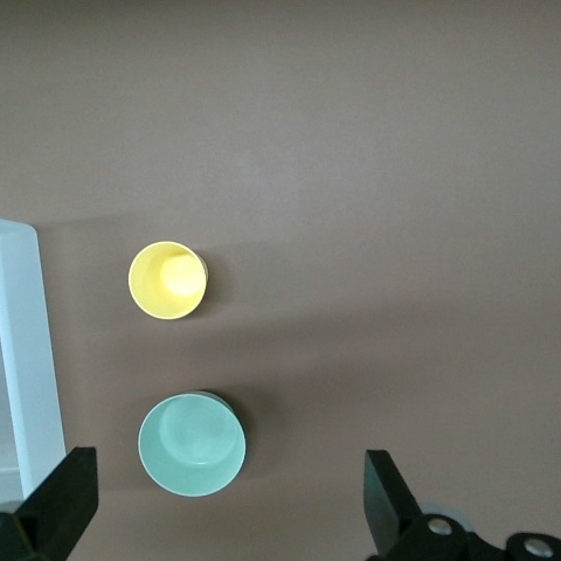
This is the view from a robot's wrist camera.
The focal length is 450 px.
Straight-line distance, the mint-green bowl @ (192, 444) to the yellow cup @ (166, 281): 20 cm.
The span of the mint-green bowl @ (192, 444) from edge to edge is 12 cm.
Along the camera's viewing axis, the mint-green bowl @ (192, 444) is 55 cm out.
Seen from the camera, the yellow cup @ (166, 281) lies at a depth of 52 cm.
